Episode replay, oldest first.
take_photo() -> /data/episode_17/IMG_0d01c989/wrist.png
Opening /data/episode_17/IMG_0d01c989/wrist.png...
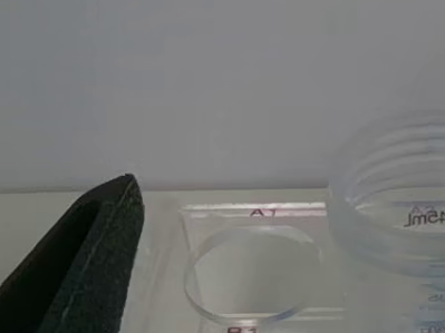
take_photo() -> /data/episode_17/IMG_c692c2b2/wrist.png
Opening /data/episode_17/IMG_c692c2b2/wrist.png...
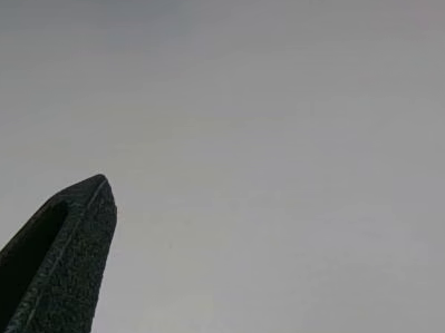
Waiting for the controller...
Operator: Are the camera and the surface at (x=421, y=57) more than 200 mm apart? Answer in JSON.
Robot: {"value": true}
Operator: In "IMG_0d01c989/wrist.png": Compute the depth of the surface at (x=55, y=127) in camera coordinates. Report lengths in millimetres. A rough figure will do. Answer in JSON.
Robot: {"value_mm": 303}
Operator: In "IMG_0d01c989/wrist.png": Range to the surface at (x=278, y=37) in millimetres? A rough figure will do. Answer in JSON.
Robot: {"value_mm": 259}
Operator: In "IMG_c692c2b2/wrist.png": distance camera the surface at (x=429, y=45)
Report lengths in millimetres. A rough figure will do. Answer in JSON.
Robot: {"value_mm": 432}
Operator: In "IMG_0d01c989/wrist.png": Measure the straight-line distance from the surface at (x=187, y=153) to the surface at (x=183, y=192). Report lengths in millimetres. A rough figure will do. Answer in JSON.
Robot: {"value_mm": 19}
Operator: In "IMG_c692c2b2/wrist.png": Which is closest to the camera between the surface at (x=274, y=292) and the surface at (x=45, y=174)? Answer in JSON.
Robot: {"value": "surface at (x=274, y=292)"}
